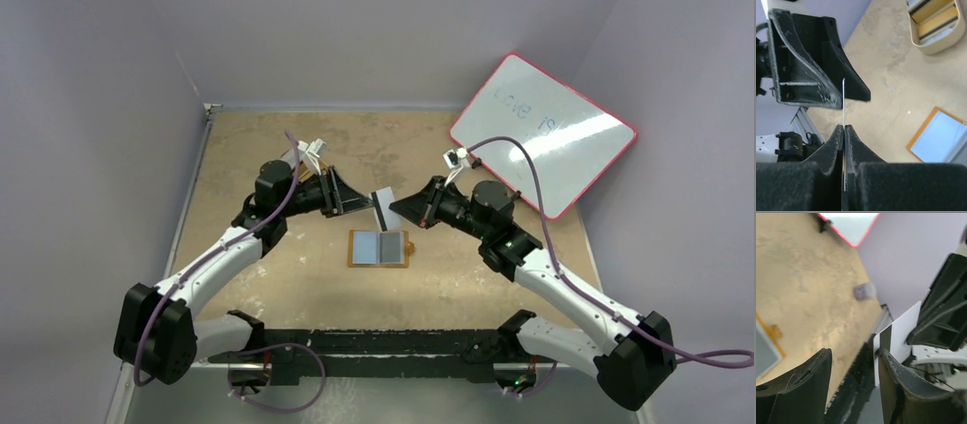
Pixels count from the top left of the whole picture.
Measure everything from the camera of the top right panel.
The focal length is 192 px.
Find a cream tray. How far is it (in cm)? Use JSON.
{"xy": [935, 47], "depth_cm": 39.8}
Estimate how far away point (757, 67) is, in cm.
27.6
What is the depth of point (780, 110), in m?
0.787
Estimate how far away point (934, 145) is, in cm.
35.3
